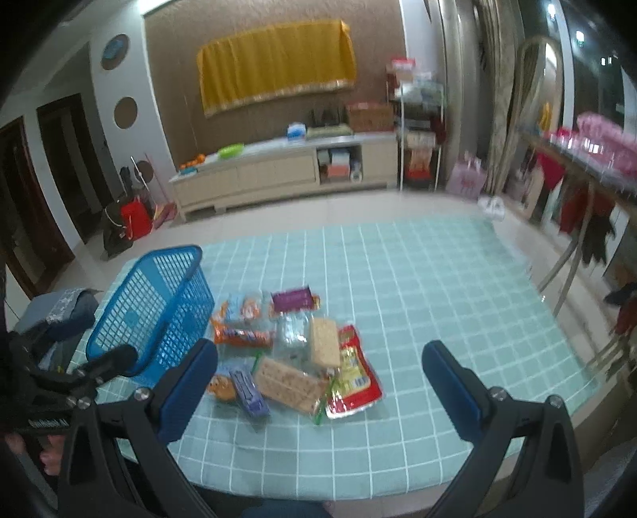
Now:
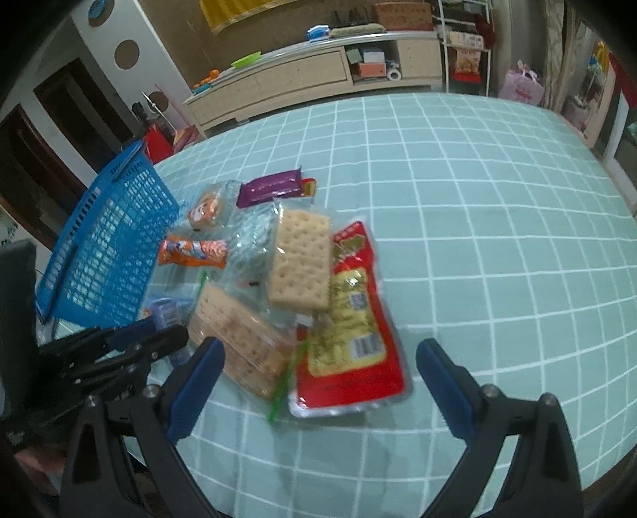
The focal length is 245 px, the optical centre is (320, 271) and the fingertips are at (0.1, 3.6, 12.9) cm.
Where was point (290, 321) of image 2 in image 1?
[324, 372]
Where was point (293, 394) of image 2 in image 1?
[327, 407]
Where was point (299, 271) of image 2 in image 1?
[326, 348]
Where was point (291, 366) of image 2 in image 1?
[326, 394]
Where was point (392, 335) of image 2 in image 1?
[373, 375]
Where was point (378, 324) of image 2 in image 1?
[365, 371]
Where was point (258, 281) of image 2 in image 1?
[296, 355]
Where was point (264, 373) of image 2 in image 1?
[312, 398]
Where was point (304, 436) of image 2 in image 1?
[334, 431]
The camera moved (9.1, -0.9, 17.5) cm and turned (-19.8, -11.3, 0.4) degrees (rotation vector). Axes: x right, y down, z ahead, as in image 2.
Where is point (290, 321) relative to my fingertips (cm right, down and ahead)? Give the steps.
Match in image 1: (324, 372)
Lens distortion: small
Corrected for the turn = (324, 372) rotated by (19.8, 11.3, -0.4) degrees = (372, 283)
Disparity in x = 372 - 290 = 82 px
Pixels from centre = 372 - 320 = 52 px
Depth = (focal length * move right - pixels from centre * move ahead) / disparity = (245 * 9.1 - 52 * 17.5) / 82 = (2229.5 - 910) / 82 = 1319.5 / 82 = 16.1 cm
Right of the camera ≈ -2.1 cm
Down from the camera ≈ 3.4 cm
From the fingertips = (right, down, depth) - fingertips = (-2.1, 3.4, 16.1) - (0.1, 3.6, 12.9) = (-2.2, -0.2, 3.2) cm
Would the fingertips close on that exact spot? no
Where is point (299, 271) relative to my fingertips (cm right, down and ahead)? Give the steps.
Match in image 1: (326, 348)
Lens distortion: small
Corrected for the turn = (326, 348) rotated by (19.8, 11.3, -0.4) degrees = (375, 261)
Disparity in x = 375 - 299 = 76 px
Pixels from centre = 375 - 320 = 55 px
Depth = (focal length * move right - pixels from centre * move ahead) / disparity = (245 * 9.1 - 55 * 17.5) / 76 = (2229.5 - 962.5) / 76 = 1267 / 76 = 16.7 cm
Right of the camera = (x - centre x) * depth / focal length = (299 - 320) * 16.7 / 245 = -1.4 cm
Down from the camera = (y - centre y) * depth / focal length = (271 - 271) * 16.7 / 245 = 0.0 cm
From the fingertips = (right, down, depth) - fingertips = (-1.4, 0.0, 16.7) - (0.1, 3.6, 12.9) = (-1.5, -3.6, 3.8) cm
Would the fingertips close on that exact spot? no
